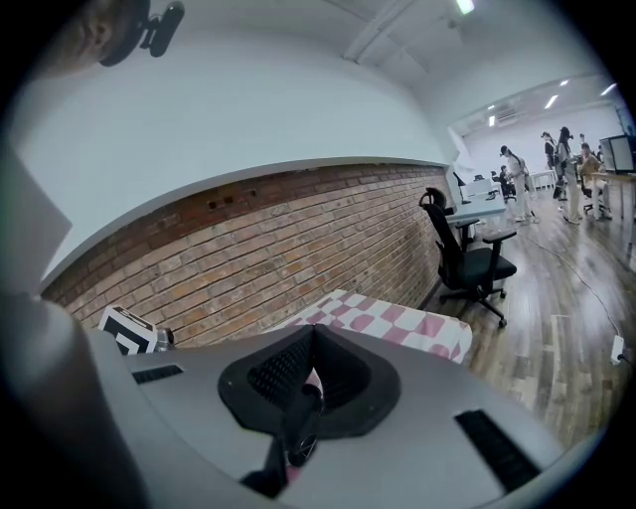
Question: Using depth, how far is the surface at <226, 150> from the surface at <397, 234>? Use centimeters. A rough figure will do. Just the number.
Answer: 120

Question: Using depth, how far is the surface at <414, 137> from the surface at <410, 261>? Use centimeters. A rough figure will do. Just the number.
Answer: 135

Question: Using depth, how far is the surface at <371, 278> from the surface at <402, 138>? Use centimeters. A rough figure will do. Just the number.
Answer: 131

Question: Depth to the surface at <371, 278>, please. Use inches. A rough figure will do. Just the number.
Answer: 37

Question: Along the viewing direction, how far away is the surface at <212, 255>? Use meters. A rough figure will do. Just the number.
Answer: 0.56

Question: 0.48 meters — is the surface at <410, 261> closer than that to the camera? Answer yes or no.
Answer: No.

